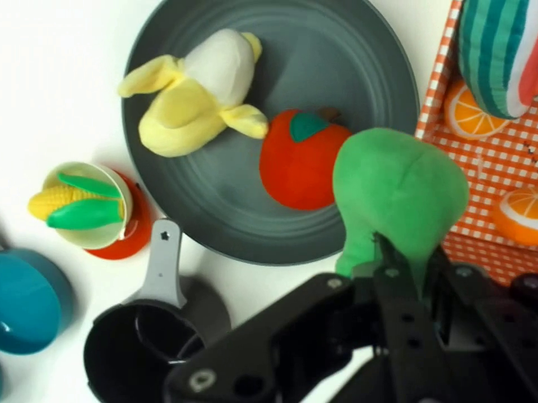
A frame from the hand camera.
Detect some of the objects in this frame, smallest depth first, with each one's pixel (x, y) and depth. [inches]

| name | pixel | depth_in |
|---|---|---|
| red plush apple | [300, 149] | 12.1 |
| yellow plush banana | [203, 93] | 12.3 |
| orange slice toy | [464, 118] | 12.8 |
| dark gray plate | [342, 55] | 13.9 |
| toy corn | [80, 202] | 14.2 |
| black measuring cup | [130, 348] | 16.8 |

